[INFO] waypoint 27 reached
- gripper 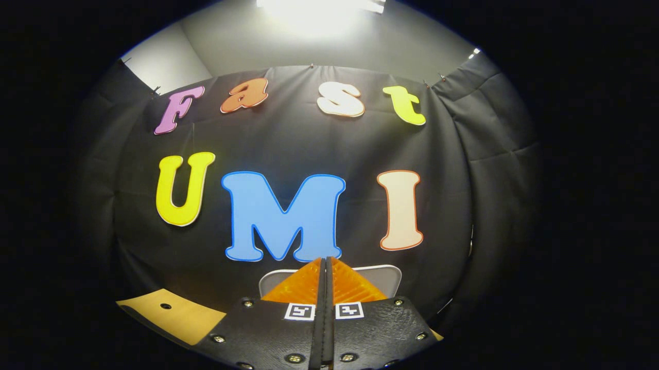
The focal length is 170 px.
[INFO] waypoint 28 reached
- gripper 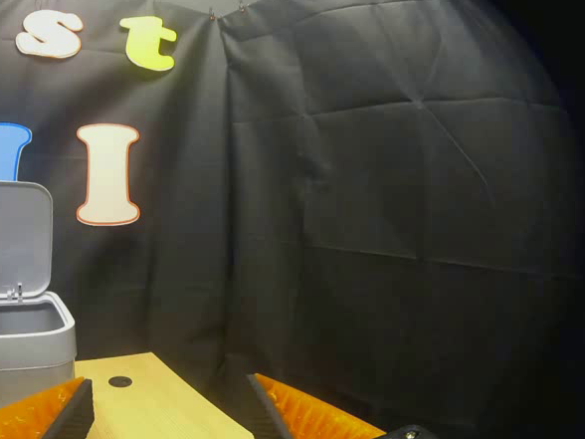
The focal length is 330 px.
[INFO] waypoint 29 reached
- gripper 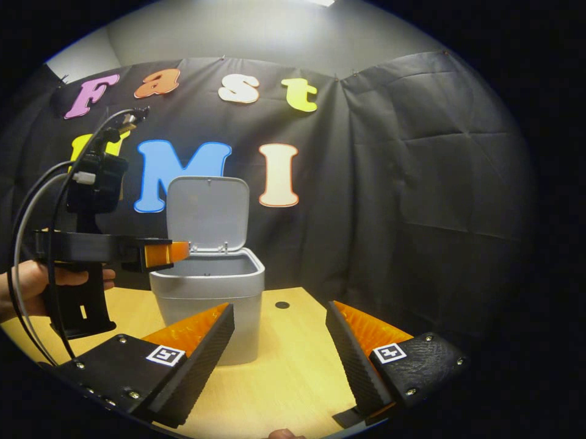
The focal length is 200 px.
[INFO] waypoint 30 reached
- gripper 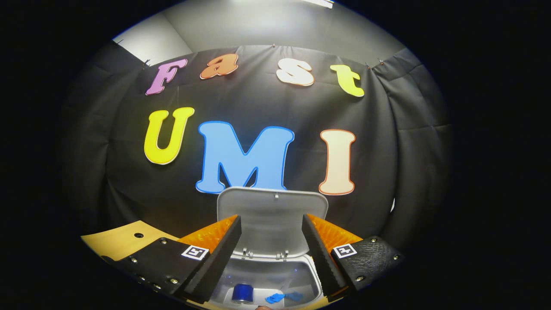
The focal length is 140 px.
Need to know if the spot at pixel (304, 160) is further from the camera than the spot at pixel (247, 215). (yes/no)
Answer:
yes
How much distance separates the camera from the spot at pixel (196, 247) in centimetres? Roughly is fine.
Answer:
6 cm
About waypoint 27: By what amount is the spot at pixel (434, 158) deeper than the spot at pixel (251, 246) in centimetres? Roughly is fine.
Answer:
13 cm
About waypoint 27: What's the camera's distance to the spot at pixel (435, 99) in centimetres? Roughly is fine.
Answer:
60 cm
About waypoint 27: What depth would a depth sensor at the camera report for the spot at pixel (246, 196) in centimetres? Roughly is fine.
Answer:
42 cm
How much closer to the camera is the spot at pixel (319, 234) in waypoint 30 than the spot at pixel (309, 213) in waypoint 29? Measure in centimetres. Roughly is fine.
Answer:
74 cm
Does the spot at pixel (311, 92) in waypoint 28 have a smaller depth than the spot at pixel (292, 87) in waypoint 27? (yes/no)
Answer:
no
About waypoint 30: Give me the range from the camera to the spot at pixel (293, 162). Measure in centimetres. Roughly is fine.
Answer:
48 cm
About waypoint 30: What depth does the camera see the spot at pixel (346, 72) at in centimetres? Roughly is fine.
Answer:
54 cm
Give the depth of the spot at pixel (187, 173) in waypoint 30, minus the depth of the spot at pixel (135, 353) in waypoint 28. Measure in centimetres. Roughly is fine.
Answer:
-27 cm
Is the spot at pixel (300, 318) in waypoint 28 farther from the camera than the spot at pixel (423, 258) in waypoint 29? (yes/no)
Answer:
yes
